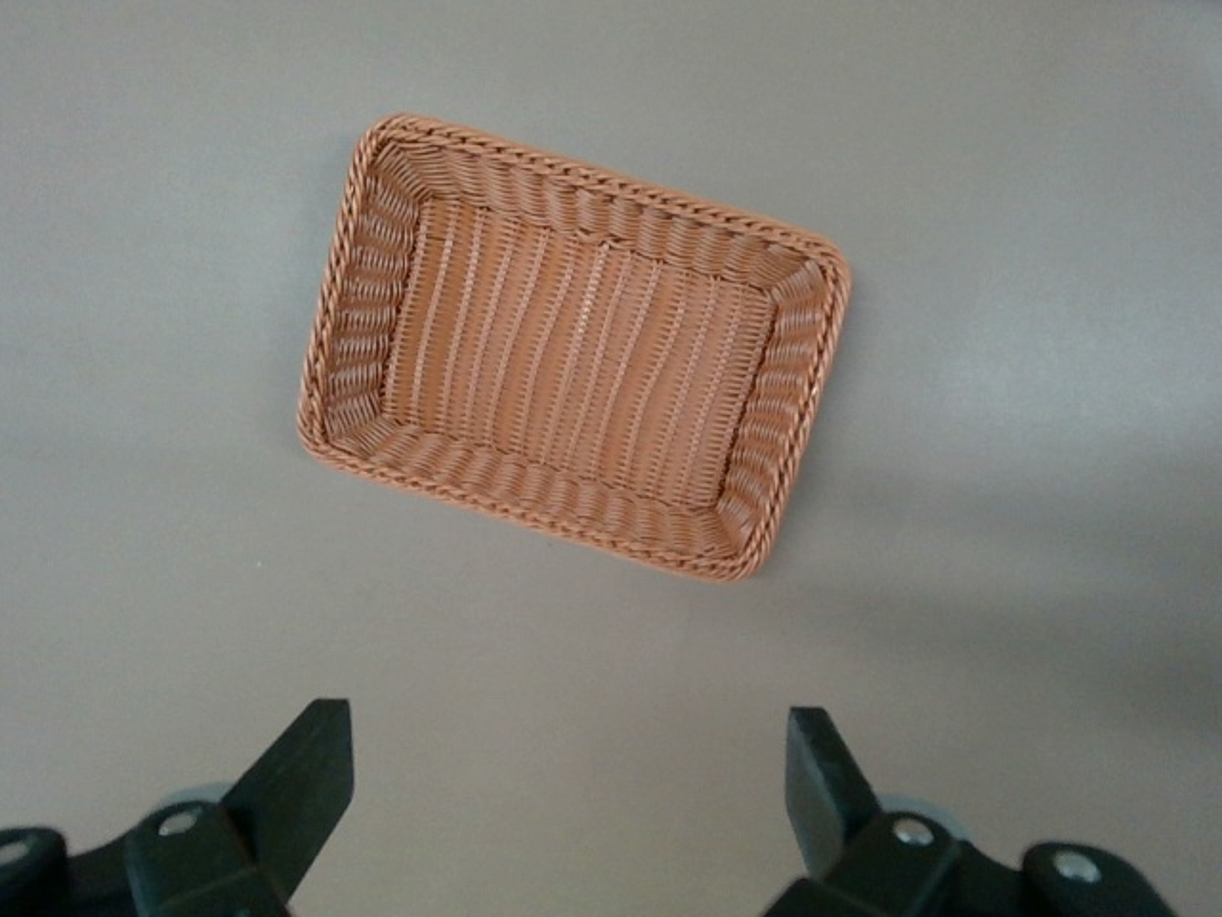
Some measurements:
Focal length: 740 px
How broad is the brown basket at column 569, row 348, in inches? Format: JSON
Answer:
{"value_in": 9.5}
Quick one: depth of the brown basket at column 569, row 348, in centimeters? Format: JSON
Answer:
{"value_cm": 55.7}
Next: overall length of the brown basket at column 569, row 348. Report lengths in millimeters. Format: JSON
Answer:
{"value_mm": 344}
